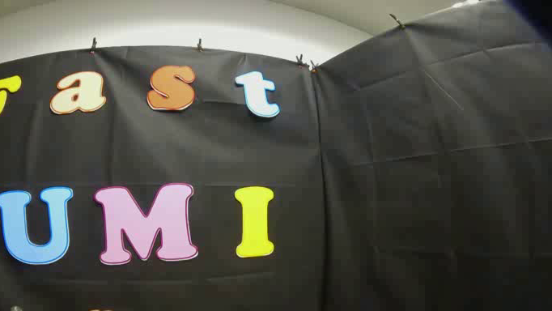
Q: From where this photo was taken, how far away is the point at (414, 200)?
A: 87.5 cm.
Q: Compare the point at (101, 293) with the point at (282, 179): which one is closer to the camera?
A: The point at (101, 293).
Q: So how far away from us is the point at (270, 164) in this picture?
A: 112.2 cm.
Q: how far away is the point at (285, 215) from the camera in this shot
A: 106.7 cm.
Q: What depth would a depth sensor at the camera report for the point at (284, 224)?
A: 105.0 cm.
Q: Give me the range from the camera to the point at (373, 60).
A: 116.3 cm.
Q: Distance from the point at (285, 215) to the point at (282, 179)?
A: 17.4 cm.
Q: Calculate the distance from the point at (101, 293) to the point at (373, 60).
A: 163.4 cm.
